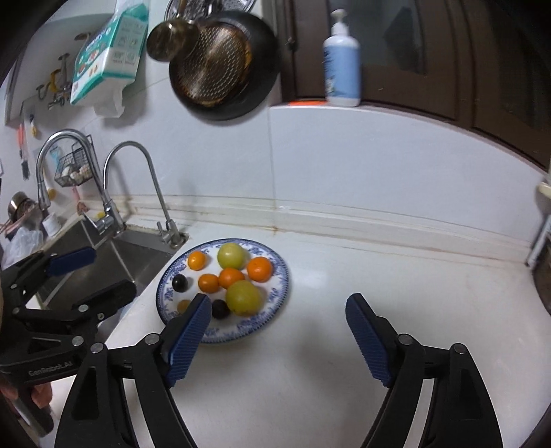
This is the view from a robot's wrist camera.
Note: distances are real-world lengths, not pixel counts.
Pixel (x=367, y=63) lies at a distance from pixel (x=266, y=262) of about 409 mm.
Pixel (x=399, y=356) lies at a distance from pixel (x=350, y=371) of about 188 mm.
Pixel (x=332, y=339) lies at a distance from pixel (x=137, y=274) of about 404 mm.
